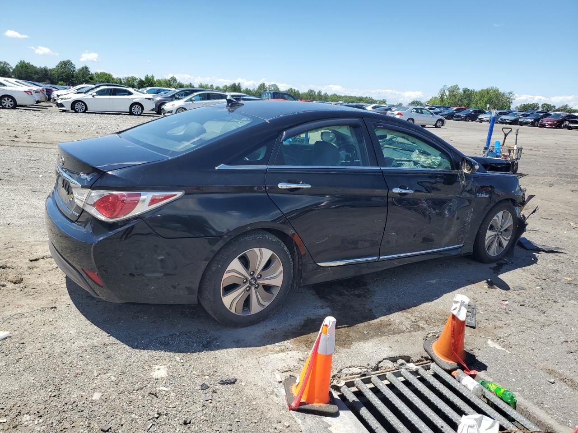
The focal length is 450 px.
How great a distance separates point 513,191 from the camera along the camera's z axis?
525cm

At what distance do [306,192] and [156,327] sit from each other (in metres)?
1.57

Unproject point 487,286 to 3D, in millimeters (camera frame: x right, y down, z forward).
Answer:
(2130, 754, 4824)

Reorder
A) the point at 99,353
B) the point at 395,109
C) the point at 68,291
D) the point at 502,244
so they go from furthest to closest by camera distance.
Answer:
the point at 395,109 → the point at 502,244 → the point at 68,291 → the point at 99,353

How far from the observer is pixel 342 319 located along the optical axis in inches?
152

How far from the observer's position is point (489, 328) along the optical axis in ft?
13.1

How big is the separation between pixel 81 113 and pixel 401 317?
884 inches

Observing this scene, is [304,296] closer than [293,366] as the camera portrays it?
No

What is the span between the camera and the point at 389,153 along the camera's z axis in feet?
13.8

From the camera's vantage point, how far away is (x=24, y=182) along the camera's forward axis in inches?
281

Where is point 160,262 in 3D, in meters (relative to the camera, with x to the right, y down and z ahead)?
(-0.88, 0.32, 3.10)

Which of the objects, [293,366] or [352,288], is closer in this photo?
[293,366]

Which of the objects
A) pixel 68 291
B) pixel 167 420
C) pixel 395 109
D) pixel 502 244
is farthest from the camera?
pixel 395 109

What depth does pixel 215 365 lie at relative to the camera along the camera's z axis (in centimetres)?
307

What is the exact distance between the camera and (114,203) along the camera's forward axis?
2.98 metres

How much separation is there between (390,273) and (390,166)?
134 cm

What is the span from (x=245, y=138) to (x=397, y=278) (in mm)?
2383

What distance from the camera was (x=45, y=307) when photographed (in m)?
3.55

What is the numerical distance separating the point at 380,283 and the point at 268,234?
174 centimetres

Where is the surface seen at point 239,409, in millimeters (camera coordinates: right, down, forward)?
(-294, 1151, 2674)

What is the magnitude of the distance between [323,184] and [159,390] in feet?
6.38

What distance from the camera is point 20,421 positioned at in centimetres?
243

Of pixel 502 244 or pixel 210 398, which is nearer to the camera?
pixel 210 398
